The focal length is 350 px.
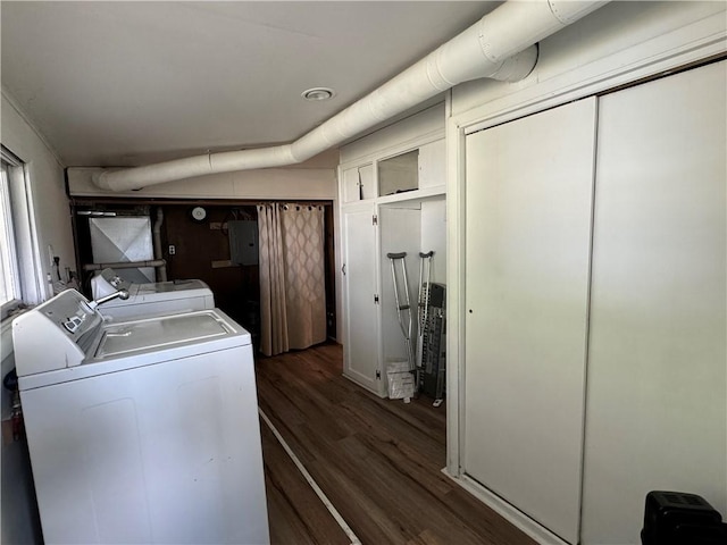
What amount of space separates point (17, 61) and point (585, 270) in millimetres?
2374

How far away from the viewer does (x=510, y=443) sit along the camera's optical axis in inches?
70.7

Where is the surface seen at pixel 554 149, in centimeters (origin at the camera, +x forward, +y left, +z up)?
(149, -80, 52)

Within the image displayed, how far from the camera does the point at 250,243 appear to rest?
14.8ft

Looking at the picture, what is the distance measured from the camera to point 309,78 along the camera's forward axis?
5.66 ft

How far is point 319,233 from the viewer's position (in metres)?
4.58

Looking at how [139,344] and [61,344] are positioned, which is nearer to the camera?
[61,344]

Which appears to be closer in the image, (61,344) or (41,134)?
(61,344)

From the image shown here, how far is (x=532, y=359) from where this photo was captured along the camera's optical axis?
1.66 meters

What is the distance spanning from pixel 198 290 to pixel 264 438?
1188 mm

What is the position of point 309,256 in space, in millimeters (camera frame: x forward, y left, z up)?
(4531, 689, 210)

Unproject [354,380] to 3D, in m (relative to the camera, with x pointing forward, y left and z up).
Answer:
(3.52, 0.08, -1.07)

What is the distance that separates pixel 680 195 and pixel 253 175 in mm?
3806

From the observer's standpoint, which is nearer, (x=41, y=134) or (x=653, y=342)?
(x=653, y=342)

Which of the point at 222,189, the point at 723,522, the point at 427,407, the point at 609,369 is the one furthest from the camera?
the point at 222,189

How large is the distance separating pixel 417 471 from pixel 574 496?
2.96 feet

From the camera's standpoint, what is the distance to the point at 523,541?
169cm

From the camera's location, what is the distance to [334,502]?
6.47ft

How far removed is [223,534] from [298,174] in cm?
365

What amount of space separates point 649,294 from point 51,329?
202 centimetres

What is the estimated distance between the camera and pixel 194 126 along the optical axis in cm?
237

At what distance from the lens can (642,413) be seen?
4.33 ft

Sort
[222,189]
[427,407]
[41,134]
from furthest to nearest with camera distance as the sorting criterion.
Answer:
[222,189] > [427,407] > [41,134]
